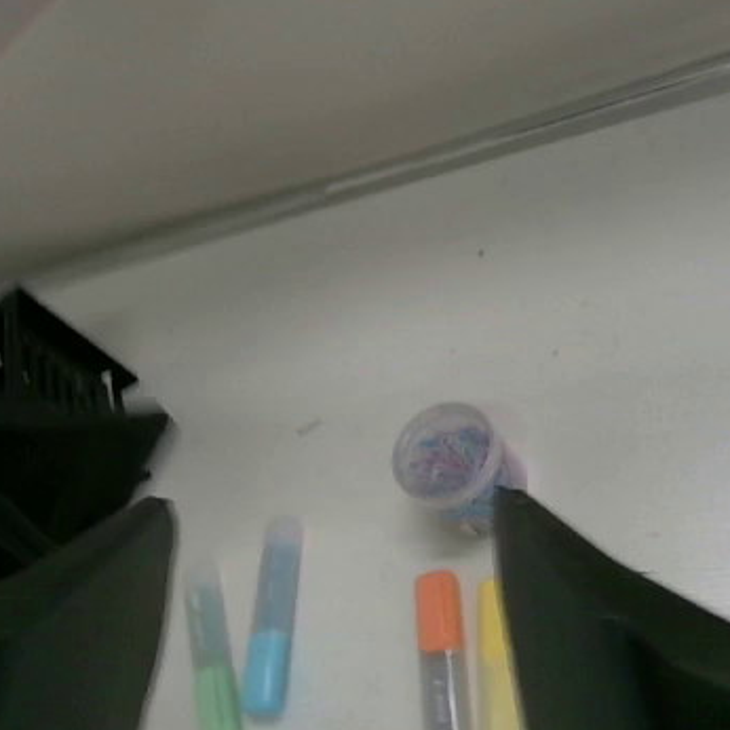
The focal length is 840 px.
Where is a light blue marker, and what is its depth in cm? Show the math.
Location: (281, 564)
Endpoints: (262, 719), (283, 517)
Span in the image = sqrt((283 - 262)**2 + (719 - 517)**2) = 203 px
True span ~ 12.2 cm
Depth = focal length * true span / span in the image = 840 * 12.2 / 203 = 50.5 cm
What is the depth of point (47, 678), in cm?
9.1
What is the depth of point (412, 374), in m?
0.540
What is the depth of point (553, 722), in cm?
10.7
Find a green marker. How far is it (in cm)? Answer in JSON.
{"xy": [212, 650], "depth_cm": 49.6}
